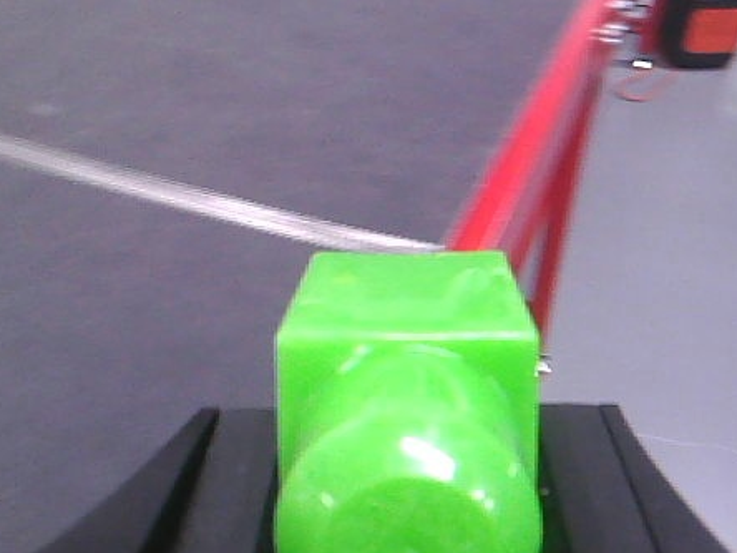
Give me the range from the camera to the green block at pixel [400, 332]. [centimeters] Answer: 10.1 cm
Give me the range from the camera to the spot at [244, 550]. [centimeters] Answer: 9.2 cm
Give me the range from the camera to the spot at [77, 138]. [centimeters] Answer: 80.0 cm
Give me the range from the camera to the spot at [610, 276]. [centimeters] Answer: 179.5 cm
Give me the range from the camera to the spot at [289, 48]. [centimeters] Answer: 93.4 cm
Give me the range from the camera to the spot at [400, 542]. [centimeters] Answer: 8.9 cm
